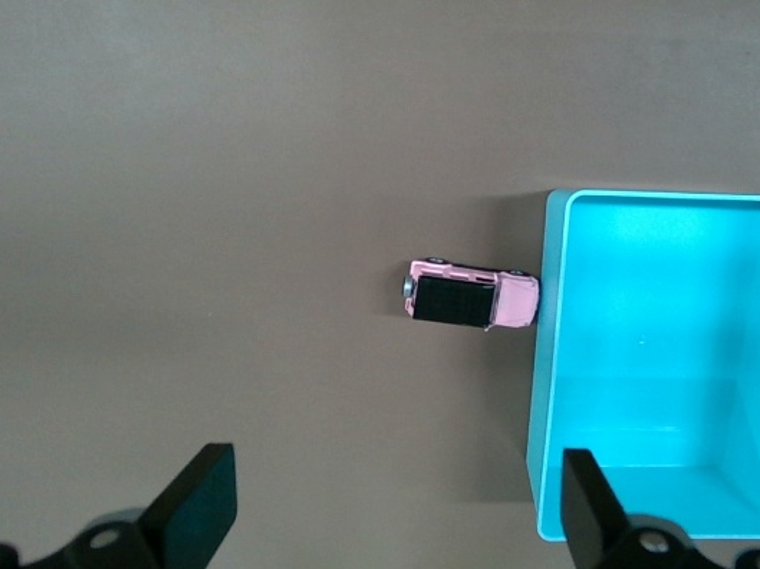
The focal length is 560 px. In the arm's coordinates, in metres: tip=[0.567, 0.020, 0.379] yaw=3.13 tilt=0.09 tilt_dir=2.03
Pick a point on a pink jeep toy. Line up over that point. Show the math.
Pink jeep toy: pixel (444, 292)
Going straight down, the gripper lands at: (408, 240)
Offset right in the picture ≈ 0.032 m
Offset up in the picture ≈ -0.042 m
Picture right, in the arm's axes = (cos(yaw), sin(yaw)) = (cos(3.13), sin(3.13)) = (-1.000, 0.012)
Picture up, in the arm's axes = (-sin(yaw), cos(yaw)) = (-0.012, -1.000)
Move = offset right · picture right + offset up · picture up = 0.032 · (-1.000, 0.012) + (-0.042) · (-0.012, -1.000) = (-0.031, 0.042) m
Goal = tip + move = (0.567, 0.020) + (-0.031, 0.042) = (0.536, 0.062) m
Distance to move = √((-0.031)² + 0.042²) = 0.052 m
Lined up before moving (within 0.02 m)? 0.052 ≥ 0.02, so no
